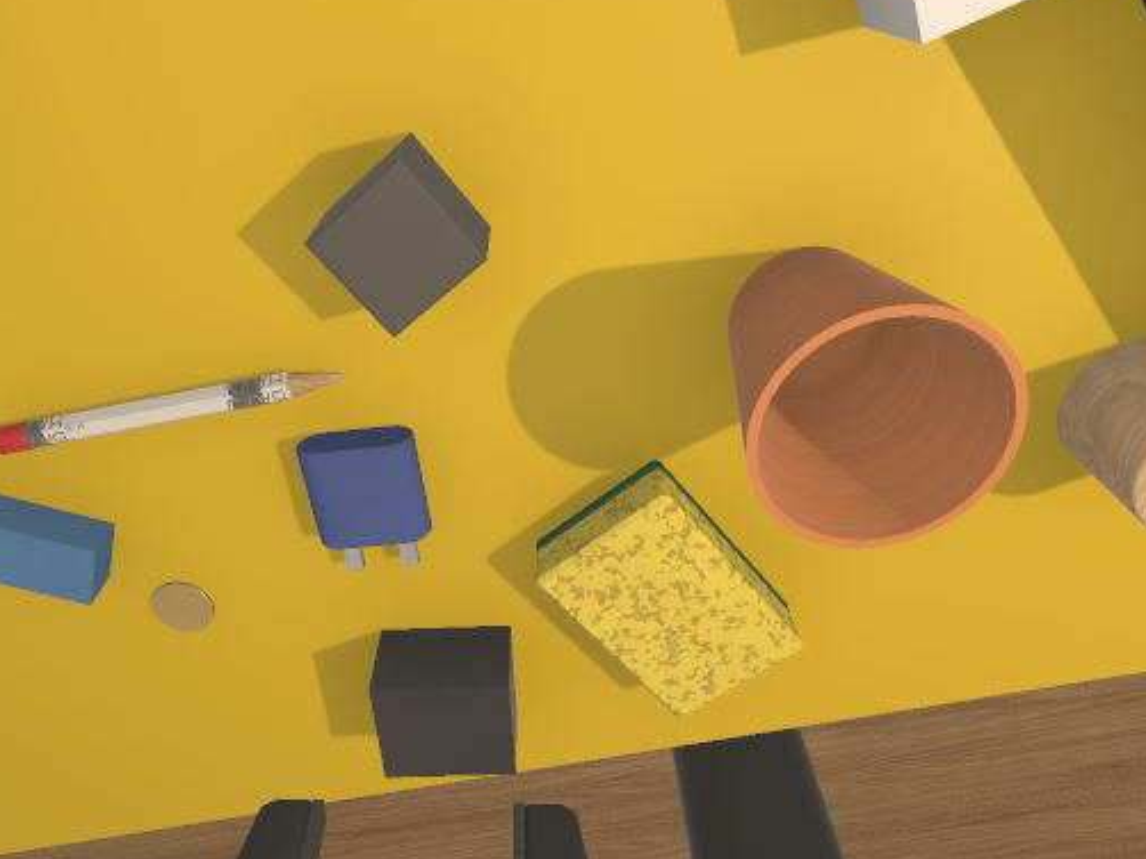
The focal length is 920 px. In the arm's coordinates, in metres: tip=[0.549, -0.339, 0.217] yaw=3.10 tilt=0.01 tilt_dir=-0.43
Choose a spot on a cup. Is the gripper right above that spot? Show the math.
Cup: at (868, 400)
Going straight down, the gripper lands at: (486, 257)
Gap right in the picture ≈ 0.127 m
Gap up in the picture ≈ -0.037 m
Picture right, in the arm's axes = (cos(yaw), sin(yaw)) = (cos(3.10), sin(3.10)) = (-0.999, 0.042)
Picture up, in the arm's axes = (-sin(yaw), cos(yaw)) = (-0.042, -0.999)
Move = gap right × picture right + gap up × picture up = 0.127 × (-0.999, 0.042) + (-0.037) × (-0.042, -0.999) = (-0.125, 0.042) m
Goal = tip + move = (0.549, -0.339) + (-0.125, 0.042) = (0.424, -0.297) m
Distance to move = √((-0.125)² + 0.042²) = 0.132 m
Lined up (within 0.02 m)? 0.132 ≥ 0.02, so no
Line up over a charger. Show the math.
Charger: at (366, 490)
Going straight down, the gripper lands at: (486, 257)
Gap right in the picture ≈ -0.043 m
Gap up in the picture ≈ -0.082 m
Picture right, in the arm's axes = (cos(yaw), sin(yaw)) = (cos(3.10), sin(3.10)) = (-0.999, 0.042)
Picture up, in the arm's axes = (-sin(yaw), cos(yaw)) = (-0.042, -0.999)
Move = gap right × picture right + gap up × picture up = -0.043 × (-0.999, 0.042) + (-0.082) × (-0.042, -0.999) = (0.046, 0.080) m
Goal = tip + move = (0.549, -0.339) + (0.046, 0.080) = (0.595, -0.259) m
Distance to move = √(0.046² + 0.080²) = 0.092 m
Lined up before the move (within 0.02 m)? 0.092 ≥ 0.02, so no
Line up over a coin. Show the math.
Coin: at (183, 606)
Going straight down, the gripper lands at: (486, 257)
Gap right in the picture ≈ -0.126 m
Gap up in the picture ≈ -0.150 m
Picture right, in the arm's axes = (cos(yaw), sin(yaw)) = (cos(3.10), sin(3.10)) = (-0.999, 0.042)
Picture up, in the arm's axes = (-sin(yaw), cos(yaw)) = (-0.042, -0.999)
Move = gap right × picture right + gap up × picture up = -0.126 × (-0.999, 0.042) + (-0.150) × (-0.042, -0.999) = (0.132, 0.145) m
Goal = tip + move = (0.549, -0.339) + (0.132, 0.145) = (0.681, -0.194) m
Distance to move = √(0.132² + 0.145²) = 0.196 m
Lined up before the move (within 0.02 m)? 0.196 ≥ 0.02, so no
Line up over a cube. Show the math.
Cube: at (402, 236)
Going straight down, the gripper lands at: (486, 257)
Gap right in the picture ≈ -0.024 m
Gap up in the picture ≈ 0.017 m
Picture right, in the arm's axes = (cos(yaw), sin(yaw)) = (cos(3.10), sin(3.10)) = (-0.999, 0.042)
Picture up, in the arm's axes = (-sin(yaw), cos(yaw)) = (-0.042, -0.999)
Move = gap right × picture right + gap up × picture up = -0.024 × (-0.999, 0.042) + 0.017 × (-0.042, -0.999) = (0.023, -0.018) m
Goal = tip + move = (0.549, -0.339) + (0.023, -0.018) = (0.572, -0.357) m
Distance to move = √(0.023² + (-0.018)²) = 0.029 m
Lined up before the move (within 0.02 m)? 0.029 ≥ 0.02, so no
